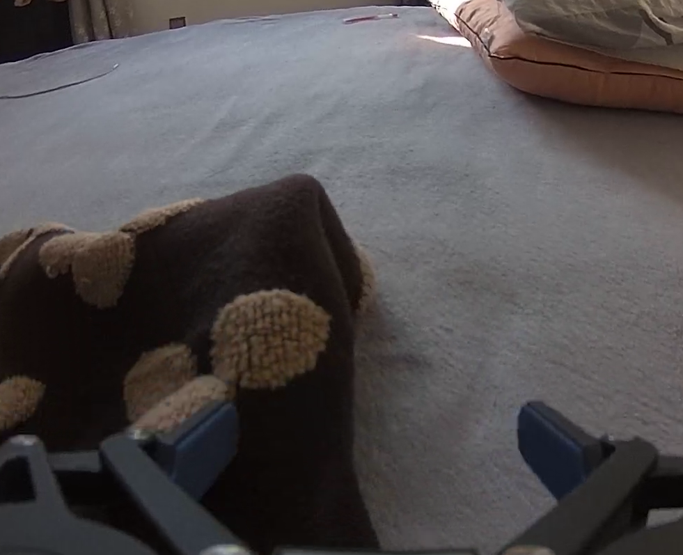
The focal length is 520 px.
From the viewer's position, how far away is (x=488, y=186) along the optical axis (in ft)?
1.434

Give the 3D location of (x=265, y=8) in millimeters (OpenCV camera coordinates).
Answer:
(-370, -1252, 2174)

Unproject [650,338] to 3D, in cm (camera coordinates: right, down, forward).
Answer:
(18.8, 3.7, 27.6)

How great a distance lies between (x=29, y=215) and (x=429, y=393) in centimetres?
46.1

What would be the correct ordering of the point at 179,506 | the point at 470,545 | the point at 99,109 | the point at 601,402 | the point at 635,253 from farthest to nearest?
the point at 99,109 → the point at 635,253 → the point at 601,402 → the point at 470,545 → the point at 179,506

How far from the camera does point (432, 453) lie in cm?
23.7

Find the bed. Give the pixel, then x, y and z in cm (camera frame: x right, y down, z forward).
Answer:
(521, 212), at (14.4, -5.3, 39.9)

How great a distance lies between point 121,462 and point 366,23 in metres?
1.212

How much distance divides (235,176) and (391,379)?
0.297m

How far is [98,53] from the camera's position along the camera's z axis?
1.218 meters

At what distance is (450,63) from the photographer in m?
0.769

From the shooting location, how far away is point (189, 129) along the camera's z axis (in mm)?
623

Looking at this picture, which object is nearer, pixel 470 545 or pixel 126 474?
pixel 126 474

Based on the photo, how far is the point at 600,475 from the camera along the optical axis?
7.2 centimetres

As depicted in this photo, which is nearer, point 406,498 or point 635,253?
point 406,498

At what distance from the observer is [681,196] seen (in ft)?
1.321

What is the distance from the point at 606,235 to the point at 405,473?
25.2cm

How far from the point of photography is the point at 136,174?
1.741ft
